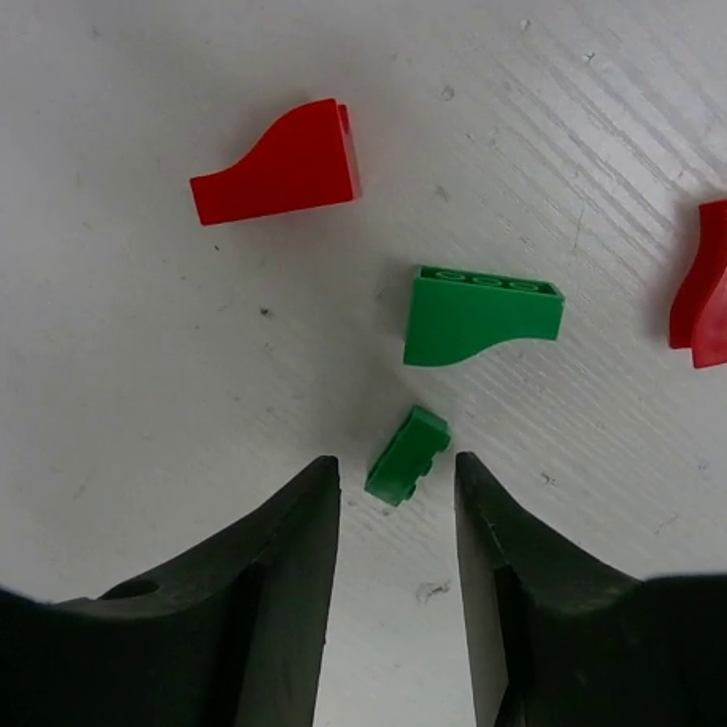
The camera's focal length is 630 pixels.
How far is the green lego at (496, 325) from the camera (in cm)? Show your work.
Actual size ≈ 3.1 cm
Opposite edges: (410, 314), (557, 333)
Size in pixels = √((557 - 410)² + (333 - 314)²) = 148 px
Depth = focal length × actual size / size in pixels = 630 × 3.1 / 148 = 13.2 cm
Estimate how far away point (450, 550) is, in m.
0.168
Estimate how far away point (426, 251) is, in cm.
14.1
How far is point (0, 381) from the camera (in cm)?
15.5
